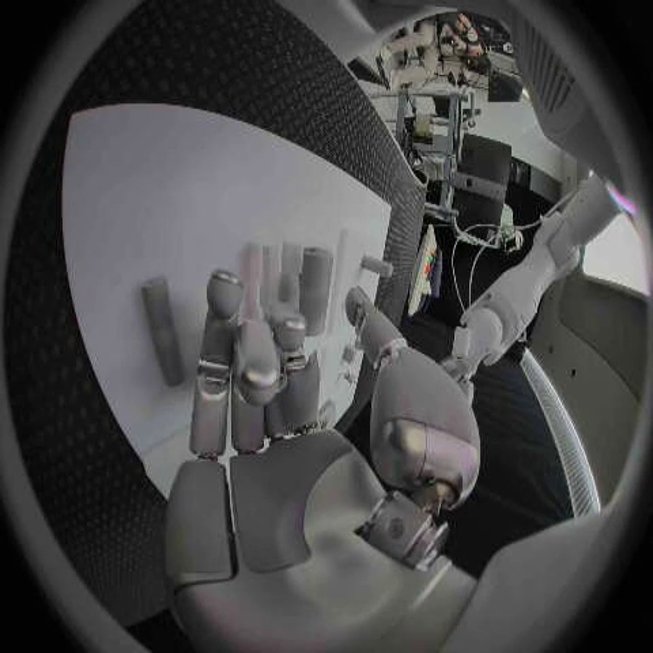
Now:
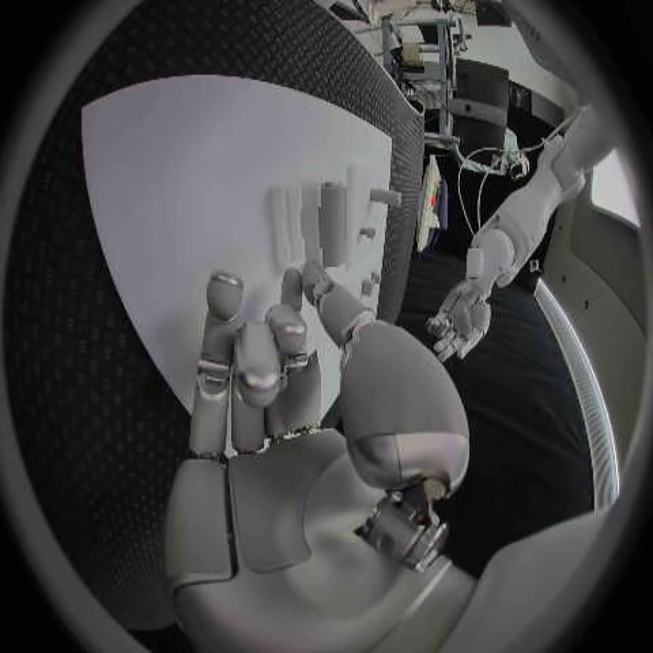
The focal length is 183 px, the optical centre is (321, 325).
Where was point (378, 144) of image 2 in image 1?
[376, 212]
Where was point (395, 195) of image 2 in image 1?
[386, 266]
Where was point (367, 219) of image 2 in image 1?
[356, 287]
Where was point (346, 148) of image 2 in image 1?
[341, 212]
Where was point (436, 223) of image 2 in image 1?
[428, 290]
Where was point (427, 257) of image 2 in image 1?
[417, 322]
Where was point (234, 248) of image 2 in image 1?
[202, 301]
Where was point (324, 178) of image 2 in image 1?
[311, 241]
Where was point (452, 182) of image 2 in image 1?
[446, 257]
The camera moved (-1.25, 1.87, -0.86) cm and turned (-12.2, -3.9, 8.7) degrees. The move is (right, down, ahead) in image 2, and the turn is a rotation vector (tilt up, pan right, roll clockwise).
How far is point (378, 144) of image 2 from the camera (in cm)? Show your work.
Match in image 1: (376, 212)
Lens distortion: too large to triangulate
Depth ≈ 21.4 cm
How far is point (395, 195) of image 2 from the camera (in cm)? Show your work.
Match in image 1: (386, 266)
Lens distortion: too large to triangulate
Depth ≈ 20.6 cm
